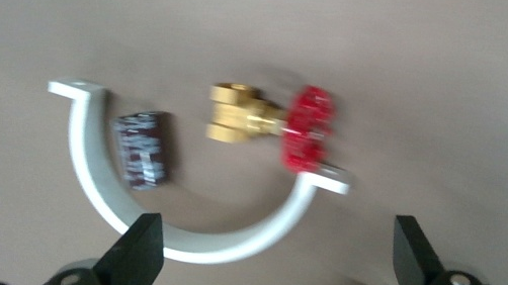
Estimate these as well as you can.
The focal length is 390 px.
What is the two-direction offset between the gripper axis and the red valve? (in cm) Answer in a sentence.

Relative to where the gripper currently aims, the red valve lies 1.3 centimetres to the right and 3.5 centimetres up.

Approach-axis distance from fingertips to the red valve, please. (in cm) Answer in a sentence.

Counting only the direction the gripper points, the red valve is ahead of the jaw tips by 5.5 centimetres.

